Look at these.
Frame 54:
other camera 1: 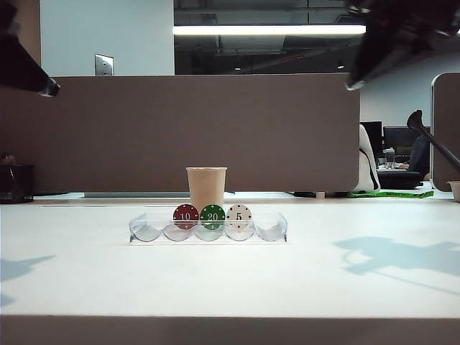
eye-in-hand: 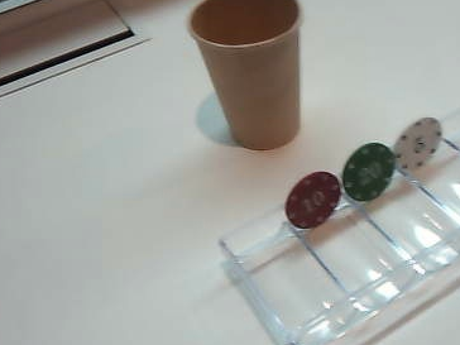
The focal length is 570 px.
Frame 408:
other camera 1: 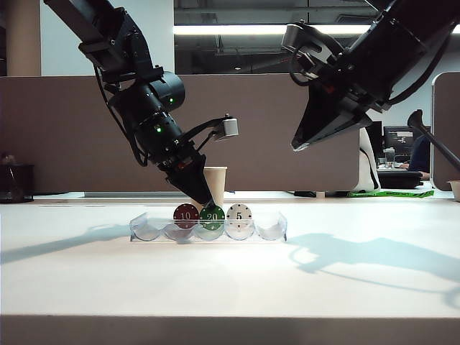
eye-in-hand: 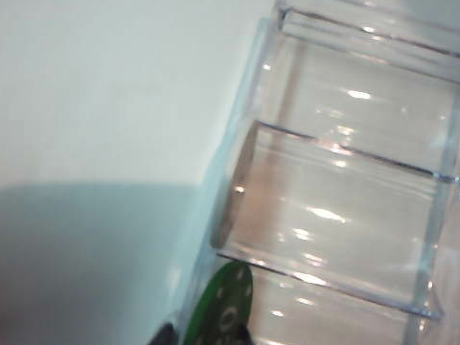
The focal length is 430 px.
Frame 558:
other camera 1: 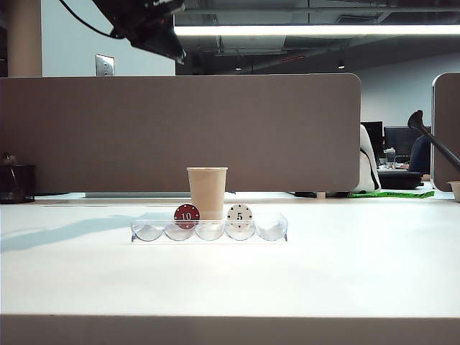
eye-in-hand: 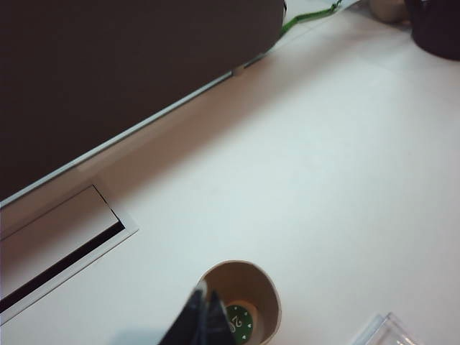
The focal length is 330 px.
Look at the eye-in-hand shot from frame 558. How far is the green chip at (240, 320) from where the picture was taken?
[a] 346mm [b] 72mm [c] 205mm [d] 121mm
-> a
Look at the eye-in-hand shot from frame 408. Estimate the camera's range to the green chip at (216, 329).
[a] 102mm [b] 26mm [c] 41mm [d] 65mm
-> a
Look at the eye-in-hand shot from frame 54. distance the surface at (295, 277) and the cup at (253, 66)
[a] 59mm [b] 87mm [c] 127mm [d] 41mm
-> c
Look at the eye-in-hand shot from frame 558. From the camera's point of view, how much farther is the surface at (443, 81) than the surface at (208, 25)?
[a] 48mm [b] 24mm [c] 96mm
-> c
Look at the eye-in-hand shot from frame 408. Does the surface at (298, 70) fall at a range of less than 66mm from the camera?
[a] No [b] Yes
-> a
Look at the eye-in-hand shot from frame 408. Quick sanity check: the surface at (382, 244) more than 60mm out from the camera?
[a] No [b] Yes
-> b
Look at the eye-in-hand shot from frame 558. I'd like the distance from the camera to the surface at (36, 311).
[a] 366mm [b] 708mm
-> a
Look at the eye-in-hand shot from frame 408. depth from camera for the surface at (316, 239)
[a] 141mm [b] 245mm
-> a
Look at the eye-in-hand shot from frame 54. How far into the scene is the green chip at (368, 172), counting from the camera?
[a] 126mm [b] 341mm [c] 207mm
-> b
